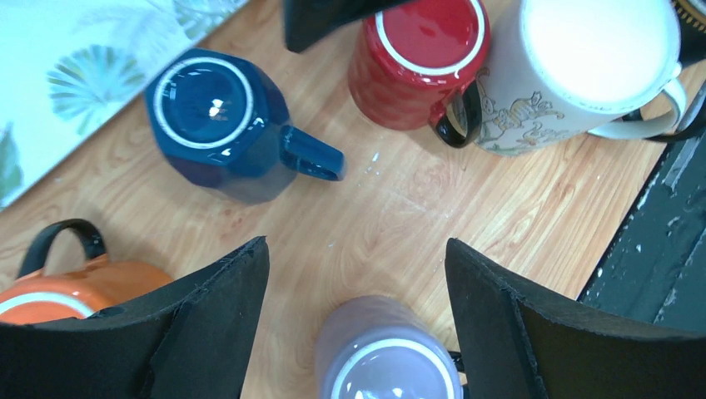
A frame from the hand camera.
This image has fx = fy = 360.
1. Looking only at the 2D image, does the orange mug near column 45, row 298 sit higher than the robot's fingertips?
No.
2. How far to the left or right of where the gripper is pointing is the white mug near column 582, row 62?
Right 5.1 in.
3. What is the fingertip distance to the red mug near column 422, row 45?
5.5 in.
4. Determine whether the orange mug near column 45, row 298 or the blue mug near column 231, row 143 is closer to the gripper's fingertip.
The blue mug.
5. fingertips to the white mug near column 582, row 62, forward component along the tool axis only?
4.4 in.
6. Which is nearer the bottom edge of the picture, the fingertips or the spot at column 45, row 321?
The spot at column 45, row 321.
